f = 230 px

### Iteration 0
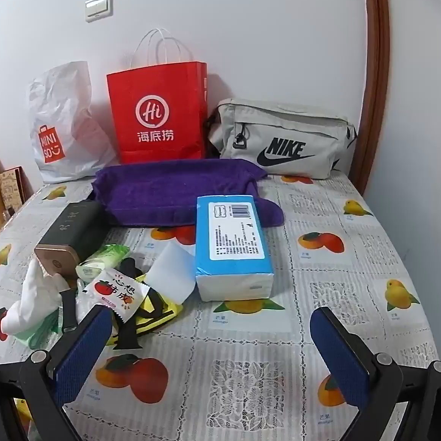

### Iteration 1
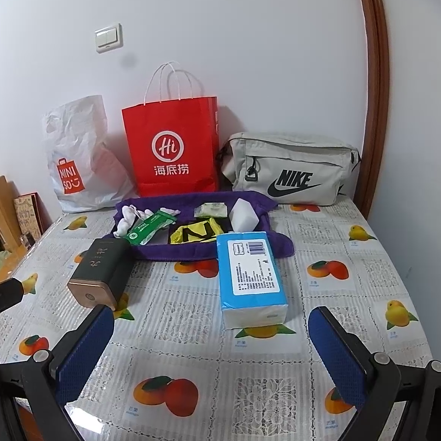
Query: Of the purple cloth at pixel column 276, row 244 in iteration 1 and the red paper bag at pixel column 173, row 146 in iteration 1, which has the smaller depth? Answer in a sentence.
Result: I'd say the purple cloth.
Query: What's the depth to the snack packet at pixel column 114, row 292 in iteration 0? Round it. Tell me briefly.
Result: 25 centimeters from the camera.
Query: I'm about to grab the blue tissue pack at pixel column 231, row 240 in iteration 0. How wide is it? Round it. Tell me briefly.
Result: Around 9 centimeters, I'd say.
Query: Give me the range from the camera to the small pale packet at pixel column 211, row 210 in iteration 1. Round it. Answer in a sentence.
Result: Its depth is about 47 centimeters.
